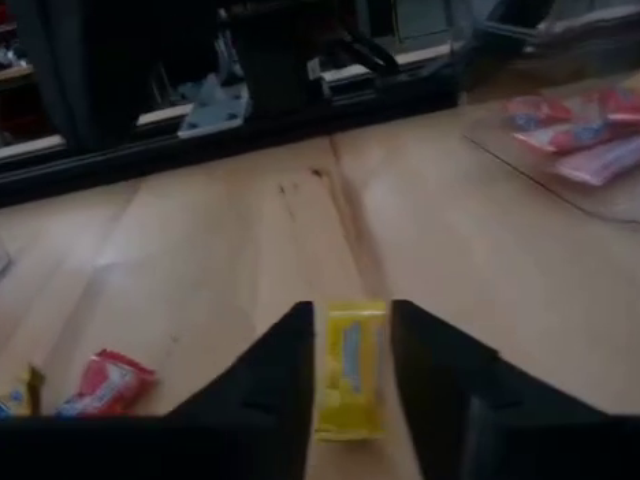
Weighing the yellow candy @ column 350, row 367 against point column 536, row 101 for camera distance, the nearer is the yellow candy @ column 350, row 367.
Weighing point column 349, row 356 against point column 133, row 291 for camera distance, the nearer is point column 349, row 356.
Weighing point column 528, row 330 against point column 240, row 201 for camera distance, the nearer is point column 528, row 330.
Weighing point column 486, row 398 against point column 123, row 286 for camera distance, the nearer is point column 486, row 398.
